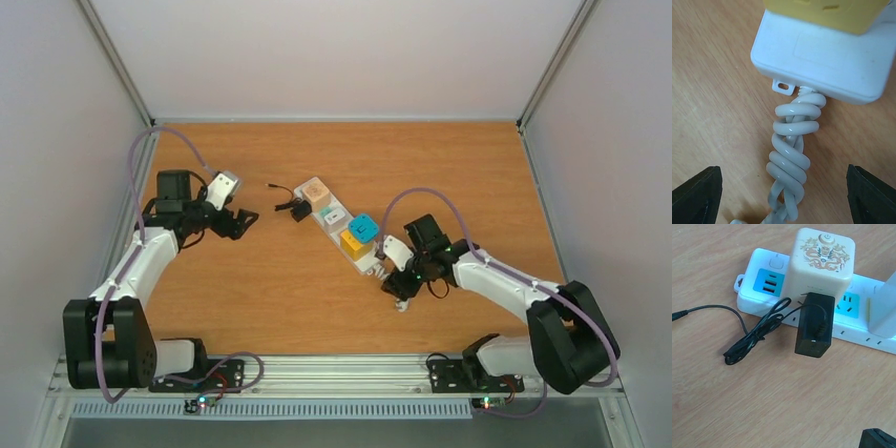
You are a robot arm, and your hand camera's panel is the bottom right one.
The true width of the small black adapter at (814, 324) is 0.029 m.
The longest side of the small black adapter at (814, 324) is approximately 0.057 m.
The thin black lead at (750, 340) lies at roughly 0.250 m from the camera.
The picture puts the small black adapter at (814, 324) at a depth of 0.215 m.
